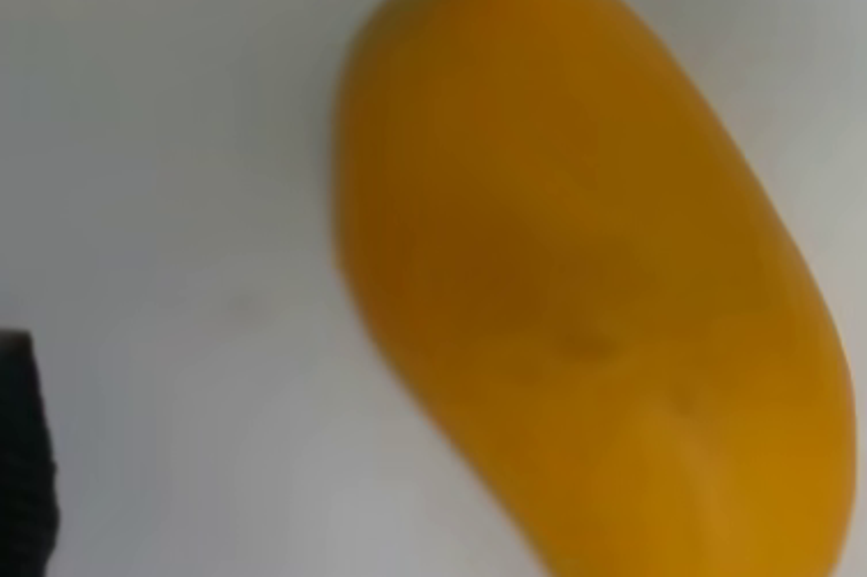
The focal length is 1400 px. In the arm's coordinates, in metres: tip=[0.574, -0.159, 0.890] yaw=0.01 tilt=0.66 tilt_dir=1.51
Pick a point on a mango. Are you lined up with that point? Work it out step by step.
Mango: at (592, 283)
Going straight down, the gripper lands at: (568, 449)
Offset right in the picture ≈ 0.003 m
Offset up in the picture ≈ 0.022 m
Picture right, in the arm's axes = (cos(yaw), sin(yaw)) = (cos(0.01), sin(0.01)) = (1.000, 0.010)
Picture up, in the arm's axes = (-sin(yaw), cos(yaw)) = (-0.010, 1.000)
Move = offset right × picture right + offset up × picture up = 0.003 × (1.000, 0.010) + 0.022 × (-0.010, 1.000) = (0.003, 0.022) m
Target = tip + move = (0.574, -0.159) + (0.003, 0.022) = (0.577, -0.137) m
Distance to move = √(0.003² + 0.022²) = 0.022 m
Lined up (within 0.02 m)? 0.022 ≥ 0.02, so no
